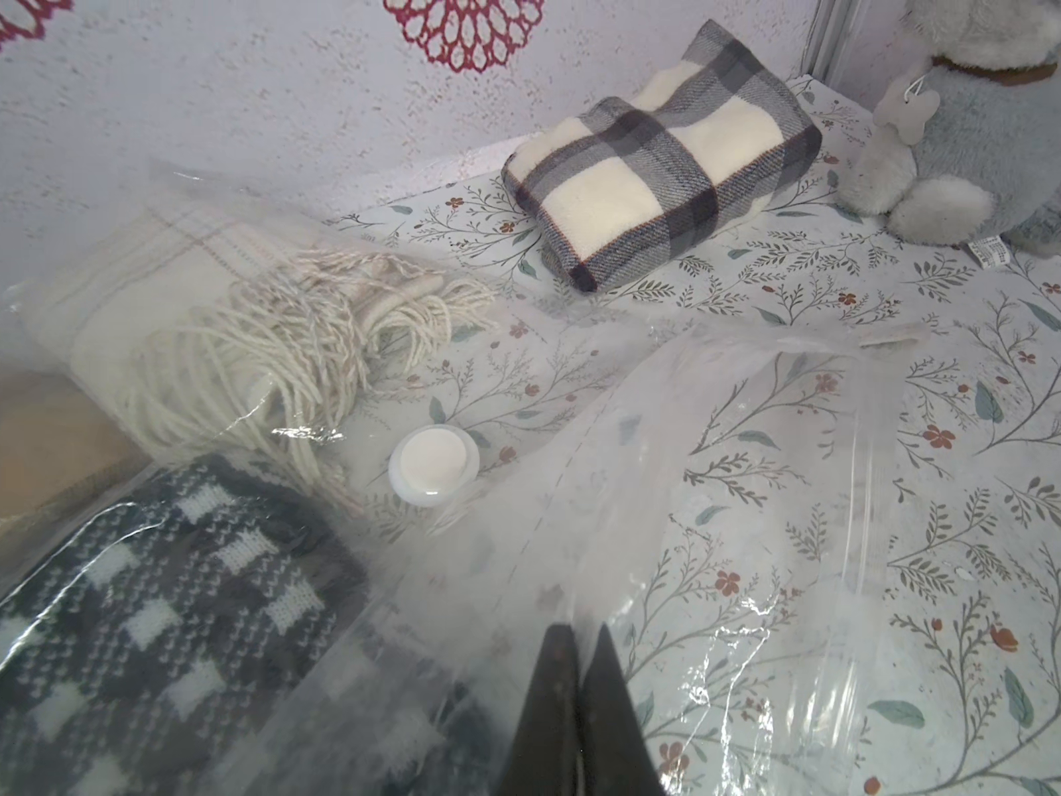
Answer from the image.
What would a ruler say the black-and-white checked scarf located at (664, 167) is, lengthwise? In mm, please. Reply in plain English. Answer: Judging from the image, the black-and-white checked scarf located at (664, 167) is about 261 millimeters long.
